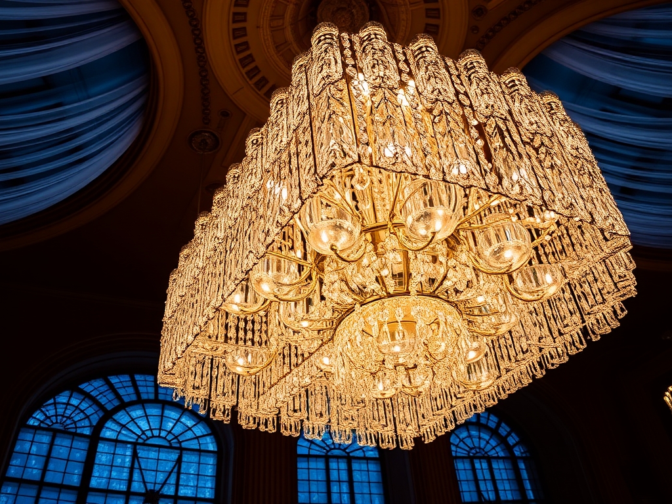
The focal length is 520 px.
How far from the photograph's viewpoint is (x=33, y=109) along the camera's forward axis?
4956mm

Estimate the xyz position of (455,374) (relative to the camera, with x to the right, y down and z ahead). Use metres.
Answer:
(0.80, 0.82, 3.54)

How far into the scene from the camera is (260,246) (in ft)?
8.70

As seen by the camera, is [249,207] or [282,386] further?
[282,386]

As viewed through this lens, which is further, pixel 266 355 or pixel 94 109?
pixel 94 109

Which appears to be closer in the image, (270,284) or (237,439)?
(270,284)

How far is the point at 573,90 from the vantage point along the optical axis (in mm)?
5822

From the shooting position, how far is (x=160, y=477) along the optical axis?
7323 millimetres

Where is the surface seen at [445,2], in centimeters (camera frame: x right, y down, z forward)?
(97, -220, 466)

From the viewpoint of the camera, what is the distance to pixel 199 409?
3.86 m

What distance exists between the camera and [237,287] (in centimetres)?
296

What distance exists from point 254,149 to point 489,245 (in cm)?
162

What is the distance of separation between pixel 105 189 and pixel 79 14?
7.02 feet

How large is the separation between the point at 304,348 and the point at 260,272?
0.75 metres

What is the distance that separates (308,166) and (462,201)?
0.82 metres

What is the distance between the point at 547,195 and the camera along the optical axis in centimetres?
266

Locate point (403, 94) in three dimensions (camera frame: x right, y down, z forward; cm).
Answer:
(37, -87, 289)

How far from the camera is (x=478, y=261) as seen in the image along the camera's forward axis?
120 inches

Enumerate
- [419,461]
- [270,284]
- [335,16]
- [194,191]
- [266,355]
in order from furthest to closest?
[419,461]
[194,191]
[335,16]
[266,355]
[270,284]

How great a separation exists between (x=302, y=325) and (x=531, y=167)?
157cm

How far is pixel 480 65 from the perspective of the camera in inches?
136

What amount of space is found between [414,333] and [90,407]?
21.2ft

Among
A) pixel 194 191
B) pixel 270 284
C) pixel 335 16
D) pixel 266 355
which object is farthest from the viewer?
pixel 194 191
